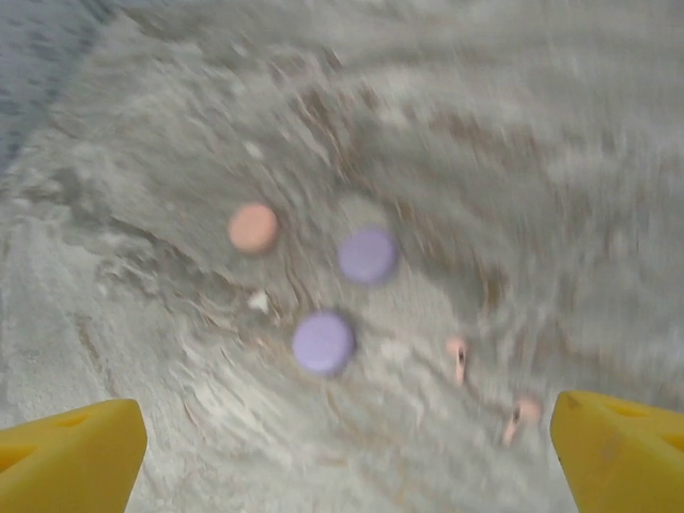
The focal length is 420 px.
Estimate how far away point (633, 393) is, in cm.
25.7
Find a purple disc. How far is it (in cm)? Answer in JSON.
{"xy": [324, 344], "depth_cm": 32.0}
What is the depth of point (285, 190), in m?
0.421
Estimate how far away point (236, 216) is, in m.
0.404
